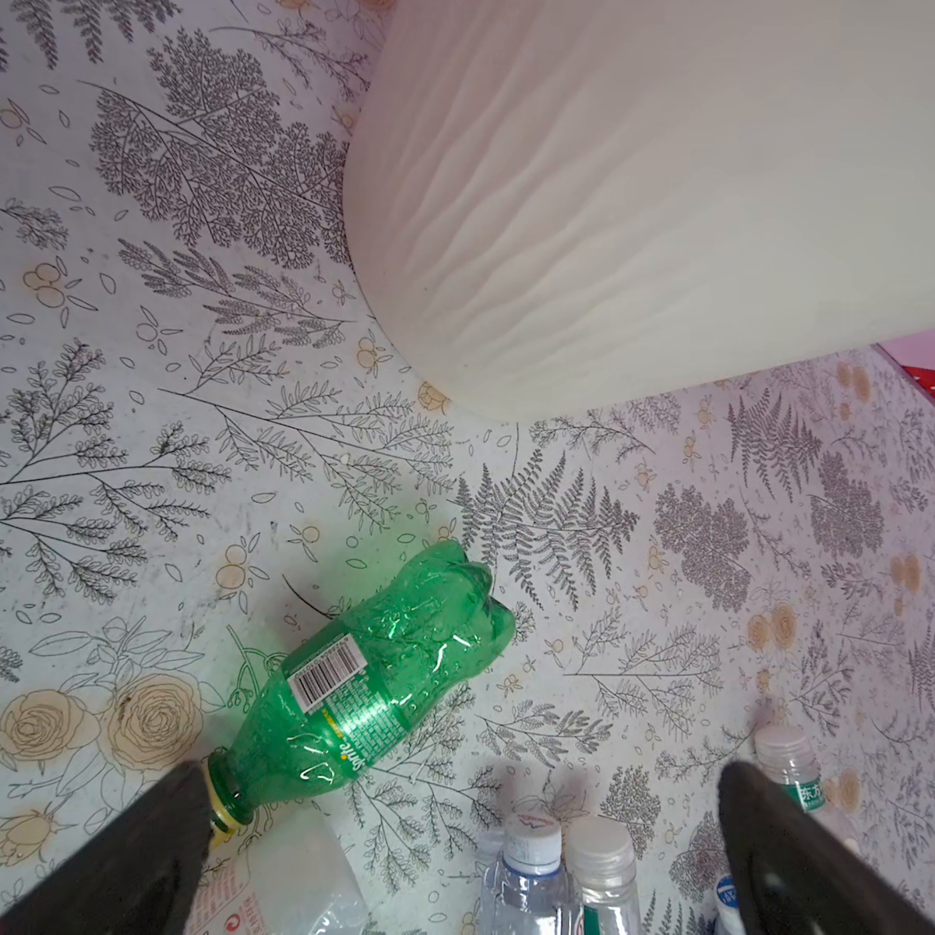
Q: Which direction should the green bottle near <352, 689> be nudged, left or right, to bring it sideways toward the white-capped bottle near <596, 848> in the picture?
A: Right
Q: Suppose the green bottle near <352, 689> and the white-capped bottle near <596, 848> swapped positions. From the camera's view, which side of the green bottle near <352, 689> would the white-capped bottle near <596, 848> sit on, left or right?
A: Left
